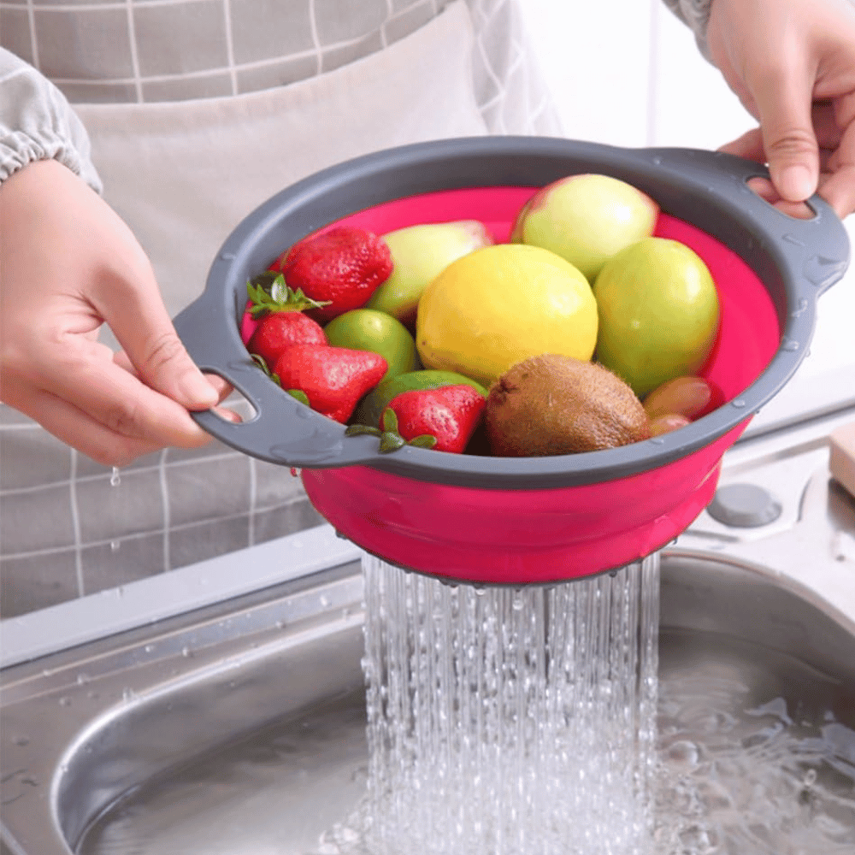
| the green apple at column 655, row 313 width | 52 millimetres |
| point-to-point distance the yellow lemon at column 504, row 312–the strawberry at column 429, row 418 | 80 millimetres |
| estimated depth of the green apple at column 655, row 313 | 819 millimetres |
